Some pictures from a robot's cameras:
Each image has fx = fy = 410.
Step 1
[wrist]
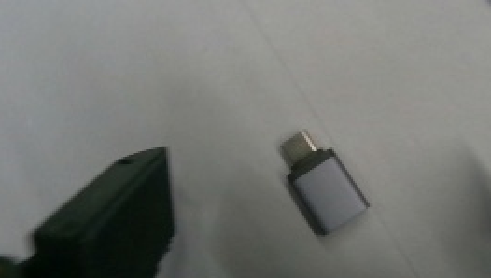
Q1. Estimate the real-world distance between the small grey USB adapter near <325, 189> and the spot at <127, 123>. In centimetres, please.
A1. 6.1

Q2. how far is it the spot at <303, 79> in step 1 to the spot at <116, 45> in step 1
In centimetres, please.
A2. 5.8

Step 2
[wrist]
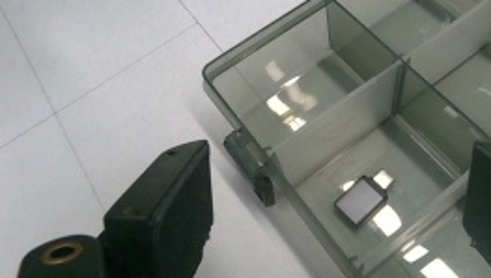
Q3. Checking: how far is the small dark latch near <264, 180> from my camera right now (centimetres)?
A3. 15.5

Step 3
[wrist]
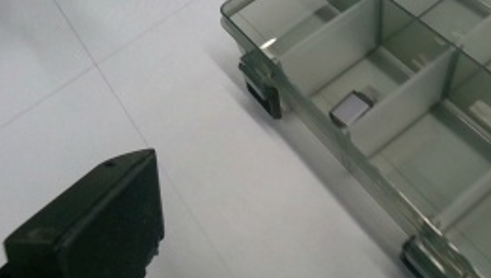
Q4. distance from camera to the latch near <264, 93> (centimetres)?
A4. 19.8

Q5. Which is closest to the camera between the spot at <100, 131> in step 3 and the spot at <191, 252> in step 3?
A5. spot at <191, 252> in step 3

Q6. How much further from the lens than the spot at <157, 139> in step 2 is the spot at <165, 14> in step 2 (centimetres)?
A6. 3.9

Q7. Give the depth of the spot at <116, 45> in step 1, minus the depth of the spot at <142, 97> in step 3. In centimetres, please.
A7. -12.4

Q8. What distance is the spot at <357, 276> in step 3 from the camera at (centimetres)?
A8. 17.2

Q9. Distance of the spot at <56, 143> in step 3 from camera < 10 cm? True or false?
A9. false

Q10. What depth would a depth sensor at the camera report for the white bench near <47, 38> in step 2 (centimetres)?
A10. 26.3

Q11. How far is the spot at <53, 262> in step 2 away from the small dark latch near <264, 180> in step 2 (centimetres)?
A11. 9.6

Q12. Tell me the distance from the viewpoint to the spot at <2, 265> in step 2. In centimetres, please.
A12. 20.2

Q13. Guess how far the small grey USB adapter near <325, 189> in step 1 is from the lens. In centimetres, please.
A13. 10.3

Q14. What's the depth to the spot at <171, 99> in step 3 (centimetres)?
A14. 24.8

